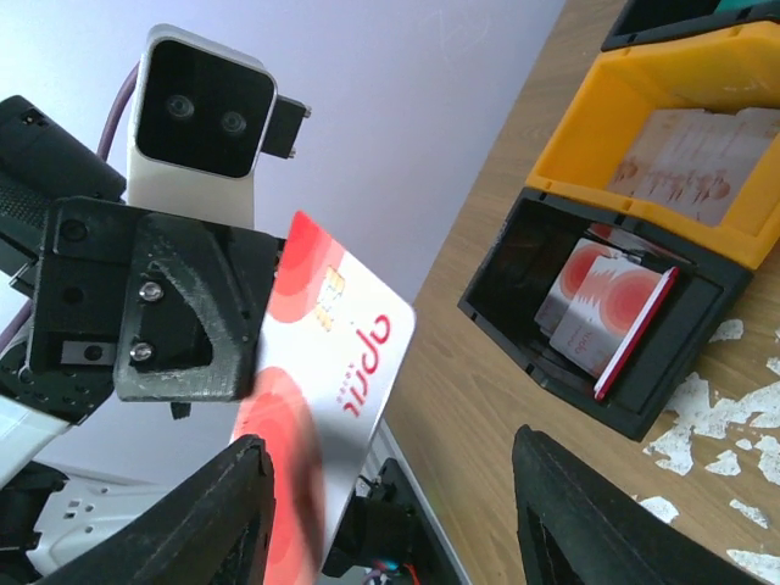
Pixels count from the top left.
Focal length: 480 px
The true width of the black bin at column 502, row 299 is 119 mm.
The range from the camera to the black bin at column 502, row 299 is 434 mm.
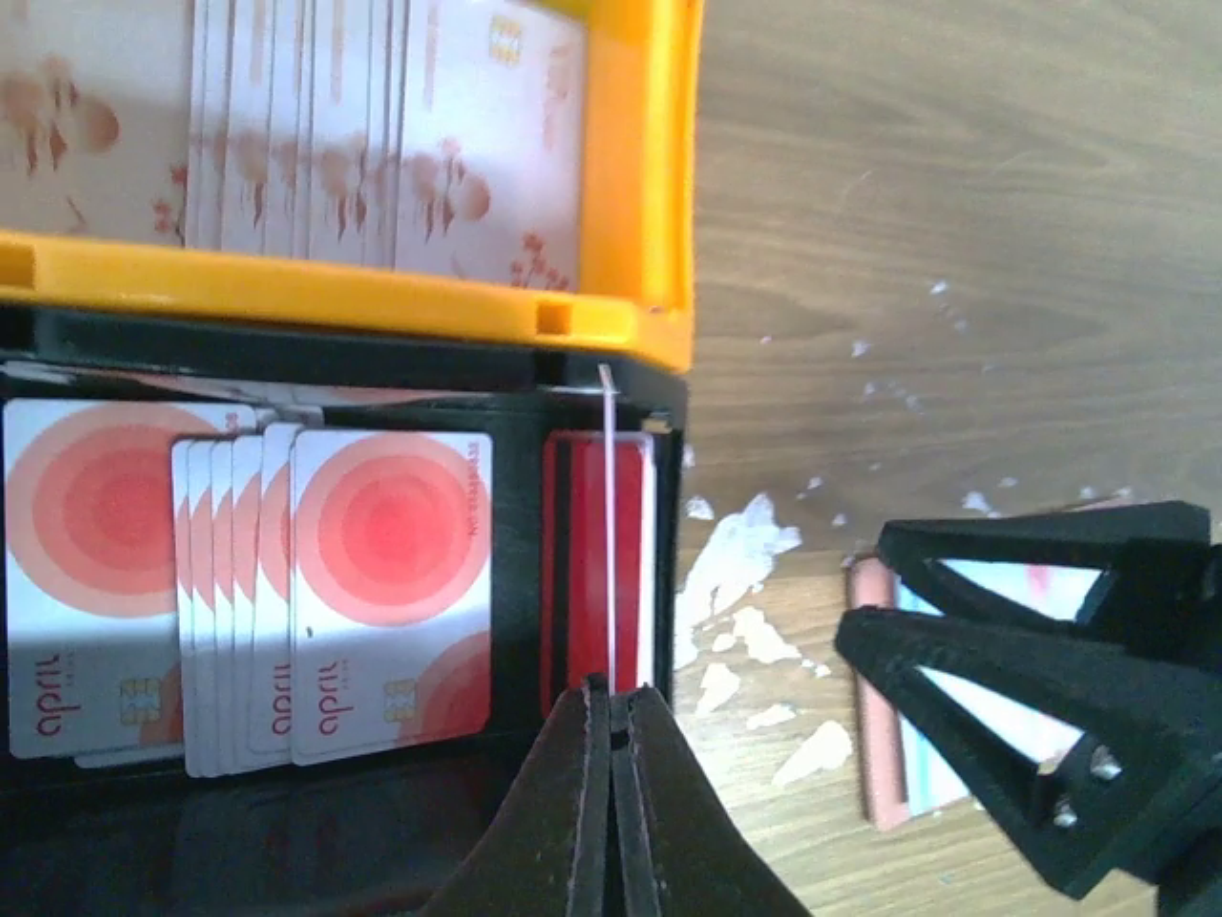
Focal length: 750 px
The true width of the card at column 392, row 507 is 53 mm.
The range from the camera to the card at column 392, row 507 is 205 mm.
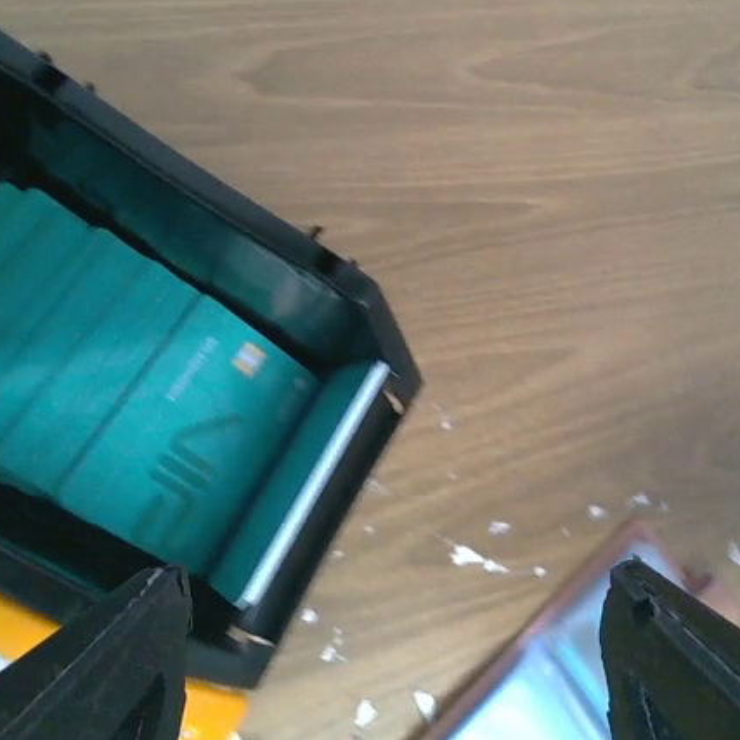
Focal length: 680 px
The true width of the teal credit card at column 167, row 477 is 53 mm.
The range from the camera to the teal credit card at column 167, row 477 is 234 mm.
